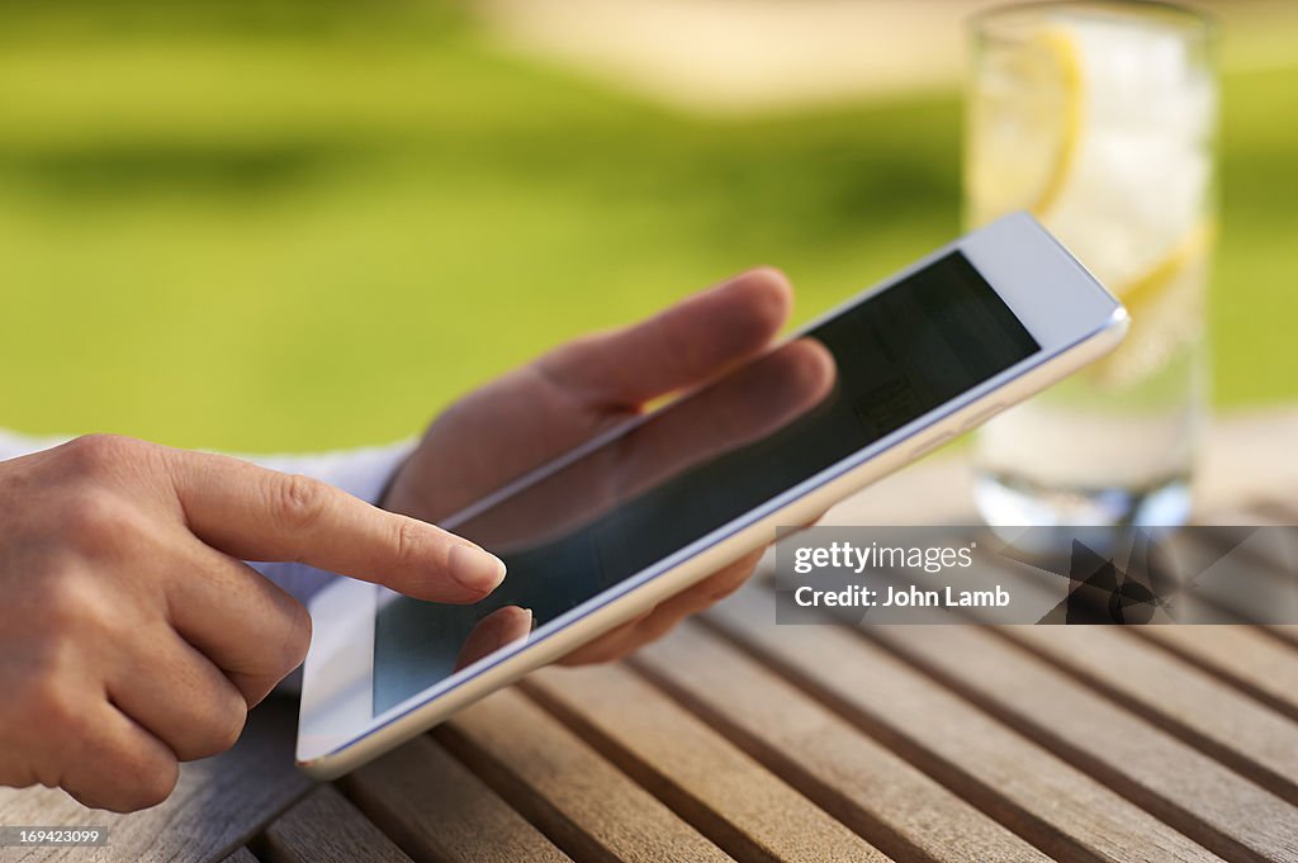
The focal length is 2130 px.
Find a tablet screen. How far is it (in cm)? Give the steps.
Location: (711, 460)
Opposite edges: (374, 657), (996, 299)
Size in pixels = √((996 - 374)² + (657 - 299)²) = 718 px
True size ≈ 15.4 cm
Distance = focal length × true size / size in pixels = 2130 × 15.4 / 718 = 45.7 cm
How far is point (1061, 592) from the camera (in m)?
0.529
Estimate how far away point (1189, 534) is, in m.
0.568
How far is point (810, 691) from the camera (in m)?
0.484
